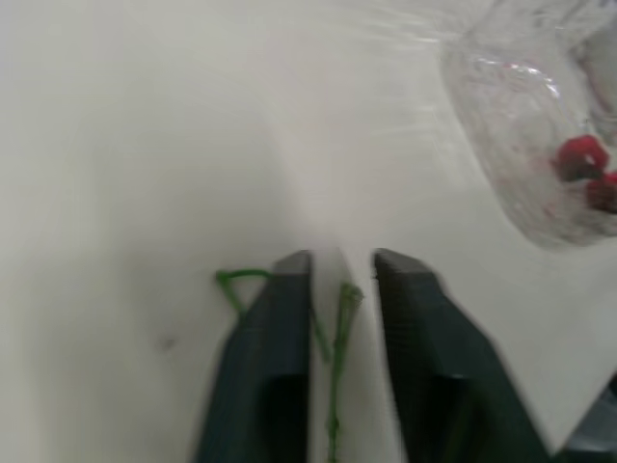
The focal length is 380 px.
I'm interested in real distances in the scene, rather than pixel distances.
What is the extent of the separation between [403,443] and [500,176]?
192 mm

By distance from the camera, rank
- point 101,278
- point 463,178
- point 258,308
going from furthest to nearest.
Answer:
point 463,178
point 101,278
point 258,308

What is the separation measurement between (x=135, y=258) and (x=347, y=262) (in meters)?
0.067

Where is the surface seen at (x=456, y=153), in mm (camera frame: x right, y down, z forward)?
(81, -43, 209)

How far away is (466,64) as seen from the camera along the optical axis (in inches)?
9.92

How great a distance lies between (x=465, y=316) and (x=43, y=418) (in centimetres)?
8.7

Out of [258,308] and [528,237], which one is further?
[528,237]

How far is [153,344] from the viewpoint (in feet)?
0.304

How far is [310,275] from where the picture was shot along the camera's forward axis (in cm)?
8.3

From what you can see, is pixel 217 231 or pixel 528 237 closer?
pixel 217 231

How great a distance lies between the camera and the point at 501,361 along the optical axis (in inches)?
2.55

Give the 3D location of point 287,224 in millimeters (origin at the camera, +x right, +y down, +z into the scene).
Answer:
(-7, -2, 126)

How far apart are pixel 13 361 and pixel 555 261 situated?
0.255 meters

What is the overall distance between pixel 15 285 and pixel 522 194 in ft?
0.809

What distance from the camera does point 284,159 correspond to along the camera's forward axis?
137 mm

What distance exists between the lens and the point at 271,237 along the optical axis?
0.397 ft

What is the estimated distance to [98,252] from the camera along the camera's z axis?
95 millimetres

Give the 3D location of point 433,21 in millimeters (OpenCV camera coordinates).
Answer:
(80, -135, 242)

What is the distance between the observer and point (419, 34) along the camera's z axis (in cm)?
23.2

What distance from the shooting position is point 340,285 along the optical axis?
0.403 ft

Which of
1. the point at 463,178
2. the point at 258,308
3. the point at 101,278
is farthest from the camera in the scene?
the point at 463,178

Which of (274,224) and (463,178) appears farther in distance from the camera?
(463,178)
